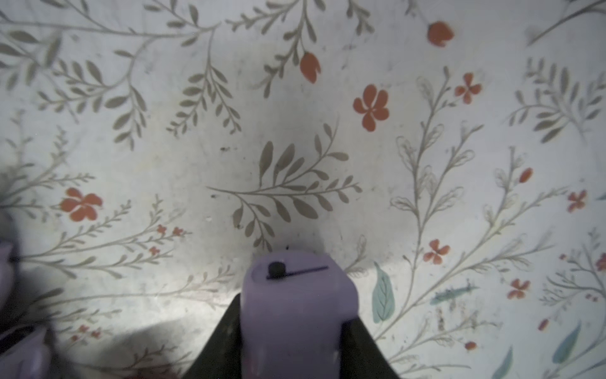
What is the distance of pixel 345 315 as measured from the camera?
7.1 centimetres

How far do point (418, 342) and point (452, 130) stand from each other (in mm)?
113

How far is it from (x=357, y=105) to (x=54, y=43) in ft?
0.380

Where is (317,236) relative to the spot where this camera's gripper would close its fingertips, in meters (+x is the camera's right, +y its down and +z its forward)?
(0.011, -0.028, 0.008)

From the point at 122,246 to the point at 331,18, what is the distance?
0.411 feet

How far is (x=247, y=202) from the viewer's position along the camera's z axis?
3.77 inches

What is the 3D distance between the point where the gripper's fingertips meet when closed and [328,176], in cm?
5.7

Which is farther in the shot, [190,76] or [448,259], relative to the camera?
[448,259]

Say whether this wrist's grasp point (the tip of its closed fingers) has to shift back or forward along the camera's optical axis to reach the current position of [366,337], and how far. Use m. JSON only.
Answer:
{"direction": "back", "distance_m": 0.023}

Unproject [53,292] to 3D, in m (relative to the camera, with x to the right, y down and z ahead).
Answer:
(-0.105, 0.044, 0.093)

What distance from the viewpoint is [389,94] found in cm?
9.3

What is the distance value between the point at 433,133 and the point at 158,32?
121 mm

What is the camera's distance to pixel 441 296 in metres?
0.120

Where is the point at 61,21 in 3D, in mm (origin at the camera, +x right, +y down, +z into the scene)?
(-82, -54, 74)

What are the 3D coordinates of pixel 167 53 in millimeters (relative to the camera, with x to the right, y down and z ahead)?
(-48, -47, 80)

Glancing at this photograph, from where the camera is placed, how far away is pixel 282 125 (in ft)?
0.298

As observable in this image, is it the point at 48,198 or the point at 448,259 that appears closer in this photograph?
the point at 48,198

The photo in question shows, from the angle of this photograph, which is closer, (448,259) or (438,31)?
(438,31)

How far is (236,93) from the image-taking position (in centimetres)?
8.6

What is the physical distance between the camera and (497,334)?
0.131 m

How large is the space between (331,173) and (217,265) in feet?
0.220

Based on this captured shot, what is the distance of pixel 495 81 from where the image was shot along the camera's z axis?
0.322 ft

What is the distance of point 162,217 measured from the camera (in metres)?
0.092

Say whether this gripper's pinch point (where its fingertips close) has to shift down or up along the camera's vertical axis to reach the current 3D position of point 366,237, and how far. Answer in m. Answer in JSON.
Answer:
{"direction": "up", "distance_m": 0.027}
